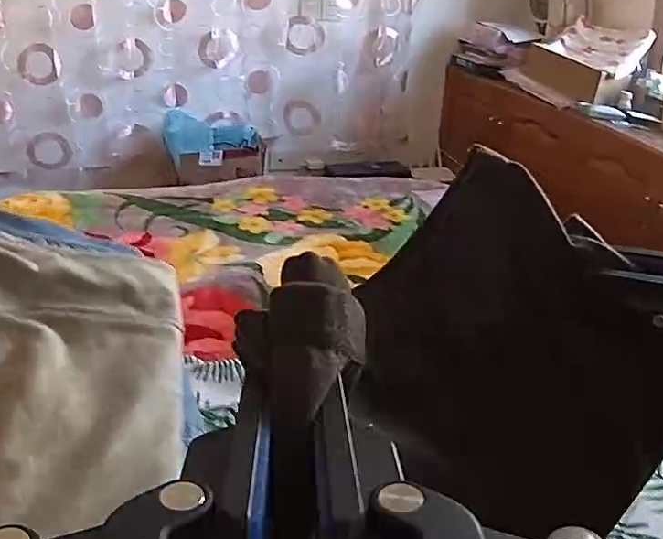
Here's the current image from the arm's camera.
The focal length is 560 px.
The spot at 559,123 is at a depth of 1.6 m.
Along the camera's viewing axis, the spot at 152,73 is 1.7 m out.
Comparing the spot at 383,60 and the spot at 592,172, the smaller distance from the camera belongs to the spot at 592,172.
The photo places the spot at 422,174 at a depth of 2.1 m.
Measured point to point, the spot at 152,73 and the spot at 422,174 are 1.1 m apart.
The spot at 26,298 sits 0.2 m from the camera.
